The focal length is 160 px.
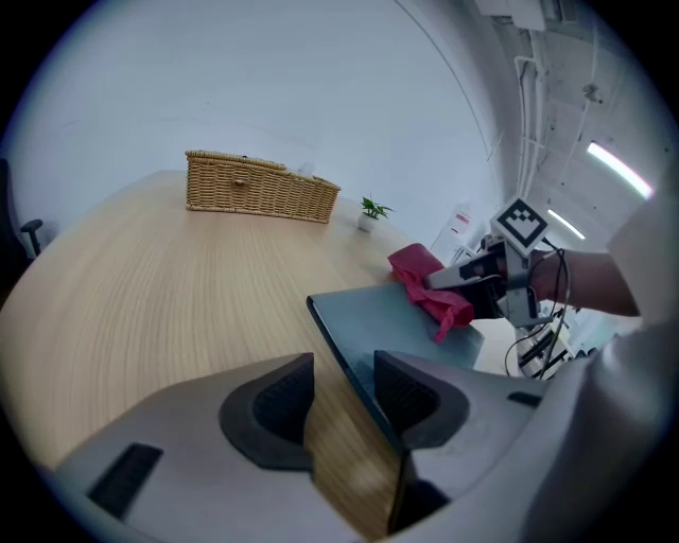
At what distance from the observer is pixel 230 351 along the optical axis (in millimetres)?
93

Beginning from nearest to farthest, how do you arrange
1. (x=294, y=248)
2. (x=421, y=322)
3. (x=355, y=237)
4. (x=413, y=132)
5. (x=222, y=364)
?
1. (x=222, y=364)
2. (x=421, y=322)
3. (x=294, y=248)
4. (x=355, y=237)
5. (x=413, y=132)

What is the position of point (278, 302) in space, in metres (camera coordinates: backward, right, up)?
(-0.145, -0.060, -0.029)

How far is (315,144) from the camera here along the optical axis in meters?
0.699

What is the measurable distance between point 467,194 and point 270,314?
274.4 cm

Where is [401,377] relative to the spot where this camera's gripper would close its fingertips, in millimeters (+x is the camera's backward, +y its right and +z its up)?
(42, 22, 1)

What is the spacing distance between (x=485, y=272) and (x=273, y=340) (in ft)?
0.855

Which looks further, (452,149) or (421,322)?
(452,149)

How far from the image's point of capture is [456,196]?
166.9 cm

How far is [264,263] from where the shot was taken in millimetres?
181

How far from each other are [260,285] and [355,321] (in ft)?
0.336

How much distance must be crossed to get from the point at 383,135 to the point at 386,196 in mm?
450

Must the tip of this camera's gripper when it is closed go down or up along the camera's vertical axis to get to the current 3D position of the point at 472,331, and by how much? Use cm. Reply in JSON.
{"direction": "down", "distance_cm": 4.6}

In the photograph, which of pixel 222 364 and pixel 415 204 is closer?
pixel 222 364

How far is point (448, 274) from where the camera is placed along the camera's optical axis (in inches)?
8.03

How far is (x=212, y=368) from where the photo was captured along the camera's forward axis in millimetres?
78

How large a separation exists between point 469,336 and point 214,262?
0.361 metres

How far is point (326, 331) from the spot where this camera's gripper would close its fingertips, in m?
0.030

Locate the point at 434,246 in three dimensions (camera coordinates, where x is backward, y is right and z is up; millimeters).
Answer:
(-2096, 1344, 373)

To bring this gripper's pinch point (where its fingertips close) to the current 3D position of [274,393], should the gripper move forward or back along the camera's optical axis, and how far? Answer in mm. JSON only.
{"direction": "back", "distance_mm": 54}

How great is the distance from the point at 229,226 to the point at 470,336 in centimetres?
41.7

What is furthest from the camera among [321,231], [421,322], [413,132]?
[413,132]

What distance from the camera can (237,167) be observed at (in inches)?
8.26

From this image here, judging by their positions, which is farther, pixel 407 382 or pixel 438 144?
pixel 438 144

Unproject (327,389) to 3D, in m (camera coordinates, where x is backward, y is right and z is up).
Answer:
(-0.098, -0.010, -0.084)

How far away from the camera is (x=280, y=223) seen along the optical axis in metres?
0.291

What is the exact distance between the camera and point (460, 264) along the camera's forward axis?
193 mm
